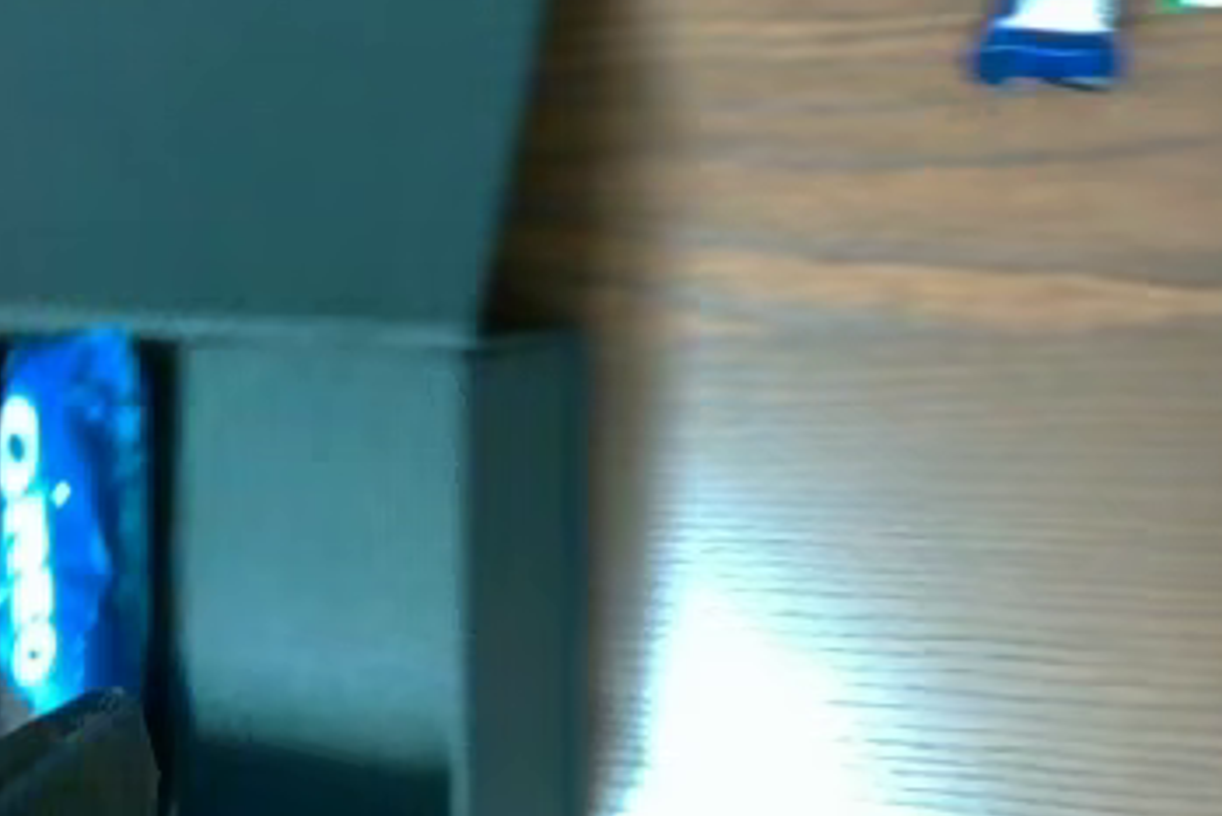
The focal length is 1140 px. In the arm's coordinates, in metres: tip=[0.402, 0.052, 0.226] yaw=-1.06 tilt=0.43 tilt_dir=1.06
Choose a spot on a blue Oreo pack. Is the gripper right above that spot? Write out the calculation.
Blue Oreo pack: at (75, 397)
Going straight down, the gripper lands at: (886, 426)
Error right in the image ≈ -0.244 m
Error up in the image ≈ 0.006 m
Image right, in the arm's axes = (cos(yaw), sin(yaw)) = (cos(-1.06), sin(-1.06)) = (0.489, -0.872)
Image up, in the arm's axes = (-sin(yaw), cos(yaw)) = (0.872, 0.489)
Move = error right · image right + error up · image up = -0.244 · (0.489, -0.872) + 0.006 · (0.872, 0.489) = (-0.114, 0.216) m
Goal = tip + move = (0.402, 0.052) + (-0.114, 0.216) = (0.288, 0.268) m
Distance to move = √((-0.114)² + 0.216²) = 0.244 m
Lined up (within 0.02 m)? 0.244 ≥ 0.02, so no
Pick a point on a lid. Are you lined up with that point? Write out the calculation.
Lid: at (197, 134)
Going straight down, the gripper lands at: (886, 426)
Error right in the image ≈ -0.180 m
Error up in the image ≈ 0.080 m
Image right, in the arm's axes = (cos(yaw), sin(yaw)) = (cos(-1.06), sin(-1.06)) = (0.489, -0.872)
Image up, in the arm's axes = (-sin(yaw), cos(yaw)) = (0.872, 0.489)
Move = error right · image right + error up · image up = -0.180 · (0.489, -0.872) + 0.080 · (0.872, 0.489) = (-0.018, 0.196) m
Goal = tip + move = (0.402, 0.052) + (-0.018, 0.196) = (0.384, 0.248) m
Distance to move = √((-0.018)² + 0.196²) = 0.197 m
Lined up (within 0.02 m)? 0.197 ≥ 0.02, so no
